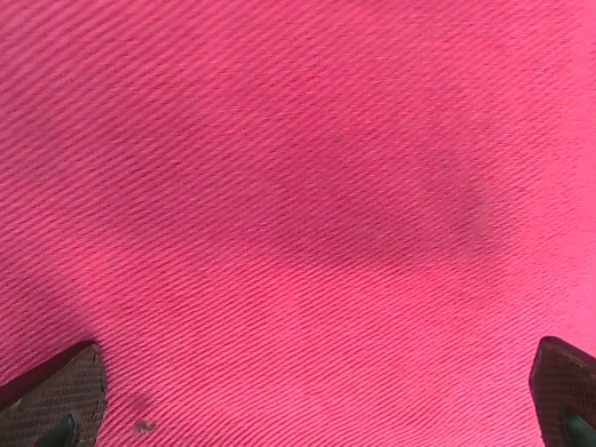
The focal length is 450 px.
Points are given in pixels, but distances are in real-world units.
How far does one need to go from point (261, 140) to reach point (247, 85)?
0.011m

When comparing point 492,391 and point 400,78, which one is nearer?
point 400,78

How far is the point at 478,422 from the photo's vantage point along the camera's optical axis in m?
0.122

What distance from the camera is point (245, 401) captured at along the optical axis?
106 millimetres

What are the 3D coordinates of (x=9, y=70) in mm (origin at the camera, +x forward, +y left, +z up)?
(78, 50, 27)

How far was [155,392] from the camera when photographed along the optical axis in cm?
10.2

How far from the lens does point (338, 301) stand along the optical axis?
10.4cm

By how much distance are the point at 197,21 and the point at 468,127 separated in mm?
61

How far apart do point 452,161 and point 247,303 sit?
2.20 inches

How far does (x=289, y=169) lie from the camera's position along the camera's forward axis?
92 mm

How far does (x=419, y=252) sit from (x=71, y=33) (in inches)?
3.28

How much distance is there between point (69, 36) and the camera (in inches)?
3.08

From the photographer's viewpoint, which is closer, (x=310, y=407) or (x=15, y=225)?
(x=15, y=225)

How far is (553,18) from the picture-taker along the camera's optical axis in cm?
9.4

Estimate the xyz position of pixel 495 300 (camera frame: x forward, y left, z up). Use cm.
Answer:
(11.2, -5.0, -1.9)

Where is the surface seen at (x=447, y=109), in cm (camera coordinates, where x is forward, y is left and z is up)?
(9.6, -3.3, 2.5)

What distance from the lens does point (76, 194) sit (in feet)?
0.285

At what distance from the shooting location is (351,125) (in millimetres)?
92

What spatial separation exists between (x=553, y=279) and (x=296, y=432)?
0.076 m

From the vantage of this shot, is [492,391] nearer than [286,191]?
No
